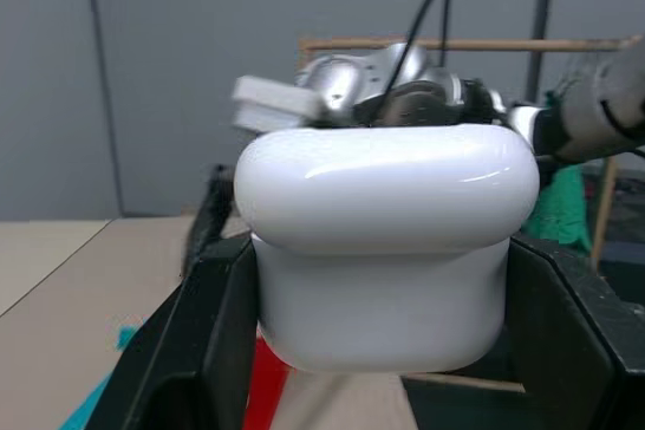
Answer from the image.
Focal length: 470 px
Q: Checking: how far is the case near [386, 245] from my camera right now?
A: 8.0 centimeters.
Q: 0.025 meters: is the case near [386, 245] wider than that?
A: Yes.
